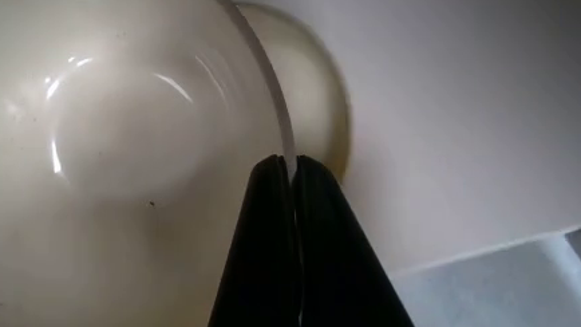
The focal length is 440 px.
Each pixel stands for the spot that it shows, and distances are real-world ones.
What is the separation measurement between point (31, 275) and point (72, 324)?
0.093 feet

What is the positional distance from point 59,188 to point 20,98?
0.041 metres

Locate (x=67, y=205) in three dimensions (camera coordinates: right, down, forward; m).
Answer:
(-0.099, 0.019, 0.187)

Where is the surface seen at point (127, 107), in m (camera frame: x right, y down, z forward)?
(-0.070, -0.024, 0.186)

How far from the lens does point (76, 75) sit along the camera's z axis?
18.4cm

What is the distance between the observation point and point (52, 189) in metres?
0.187

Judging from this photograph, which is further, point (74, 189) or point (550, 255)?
point (550, 255)

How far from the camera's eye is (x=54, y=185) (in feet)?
0.614

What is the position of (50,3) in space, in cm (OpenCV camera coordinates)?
(-9.1, -6.1, 16.1)

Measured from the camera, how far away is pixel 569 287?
527 millimetres

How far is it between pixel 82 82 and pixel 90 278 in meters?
0.084

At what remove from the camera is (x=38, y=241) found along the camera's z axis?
0.177 m

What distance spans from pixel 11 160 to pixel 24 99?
1.04 inches

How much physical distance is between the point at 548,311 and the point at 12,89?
58.3cm

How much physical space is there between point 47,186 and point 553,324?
562mm

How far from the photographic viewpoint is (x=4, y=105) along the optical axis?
0.577 ft

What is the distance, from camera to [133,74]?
183 millimetres

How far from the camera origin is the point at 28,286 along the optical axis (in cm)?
16.6

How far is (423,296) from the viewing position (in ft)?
1.882
